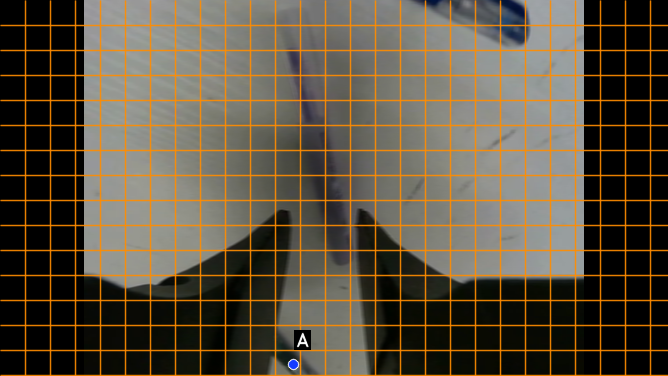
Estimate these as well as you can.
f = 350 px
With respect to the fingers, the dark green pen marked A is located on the left.
